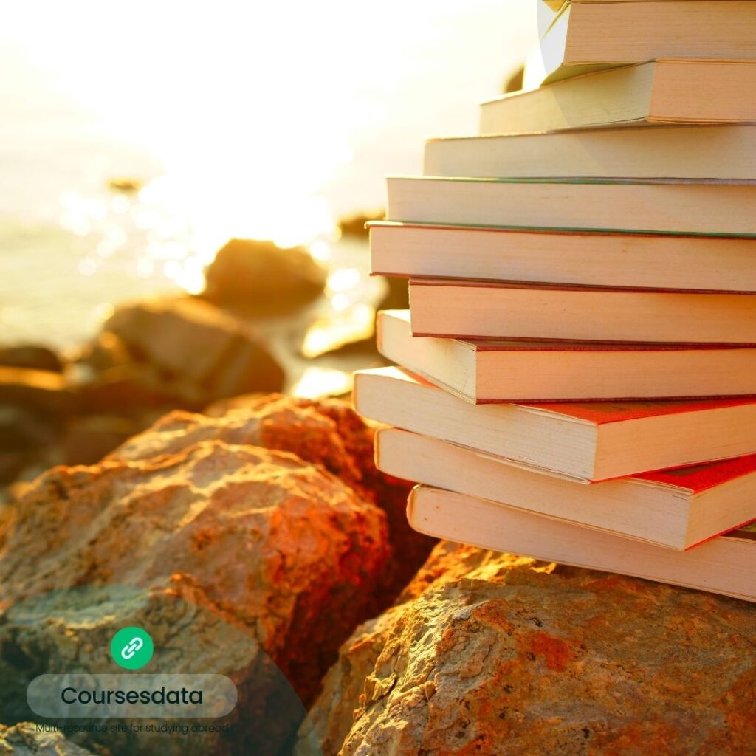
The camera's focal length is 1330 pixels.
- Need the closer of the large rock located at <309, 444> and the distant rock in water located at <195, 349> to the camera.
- The large rock, it seems.
